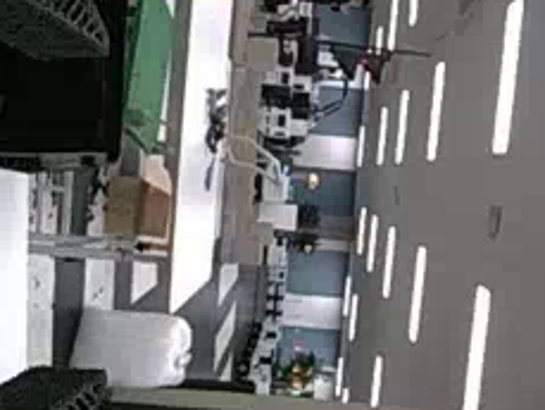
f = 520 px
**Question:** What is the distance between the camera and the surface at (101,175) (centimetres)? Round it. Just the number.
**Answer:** 281

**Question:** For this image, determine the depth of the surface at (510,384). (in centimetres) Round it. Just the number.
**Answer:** 363

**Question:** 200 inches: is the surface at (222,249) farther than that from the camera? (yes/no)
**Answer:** yes

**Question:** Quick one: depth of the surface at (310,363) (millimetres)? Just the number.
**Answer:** 11240

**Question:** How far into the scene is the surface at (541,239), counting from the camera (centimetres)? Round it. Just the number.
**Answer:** 339

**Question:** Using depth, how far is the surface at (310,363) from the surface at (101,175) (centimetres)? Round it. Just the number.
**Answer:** 934

